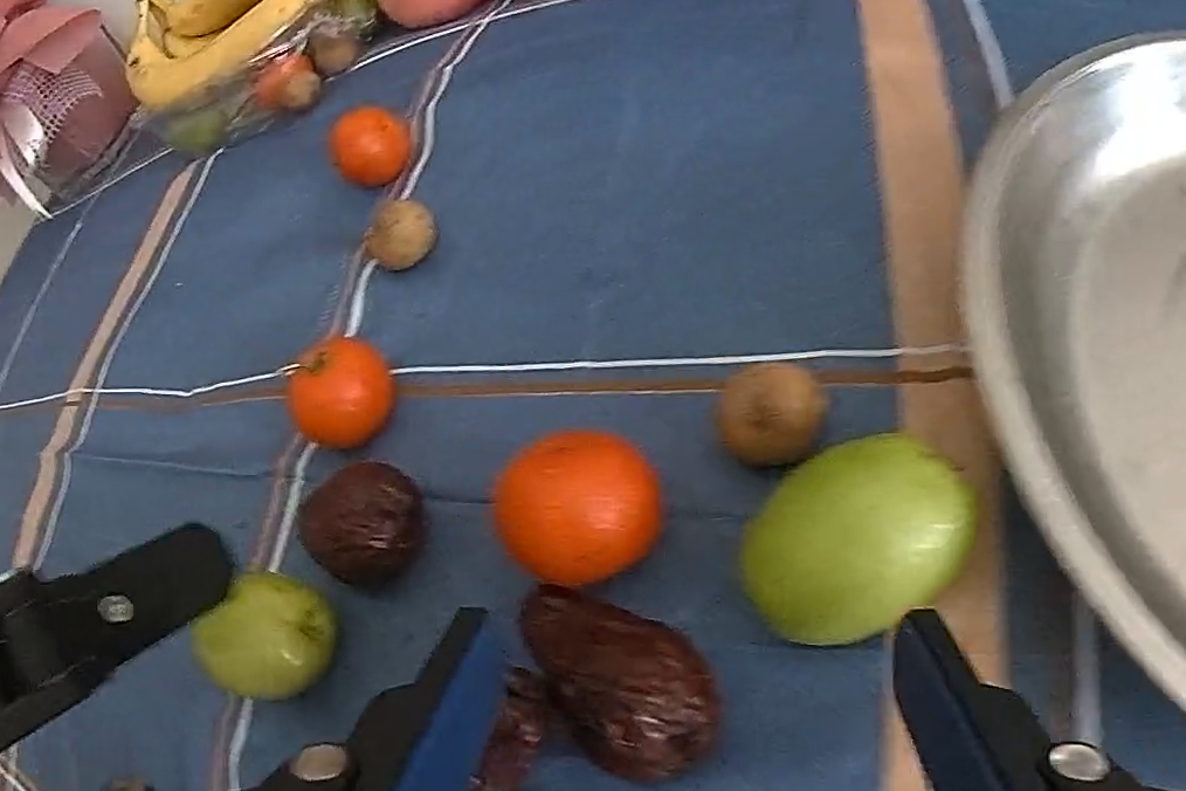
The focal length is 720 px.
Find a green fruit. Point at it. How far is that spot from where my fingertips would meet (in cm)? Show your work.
Where the fingertips would meet: at (697, 633), depth ≈ 12.9 cm
Green fruit: at (867, 531), depth ≈ 13.5 cm
Ahead = object depth − fingertip depth = 13.5 − 12.9 = 0.6 cm
Right of the fingertips ≈ 3.3 cm
Down from the fingertips ≈ -1.8 cm
Total distance = √(ahead² + right² + down²) = √(0.6² + 3.3² + (-1.8)²) = 3.8 cm
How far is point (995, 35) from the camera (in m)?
0.219
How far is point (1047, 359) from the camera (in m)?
0.158
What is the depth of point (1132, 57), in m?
0.169
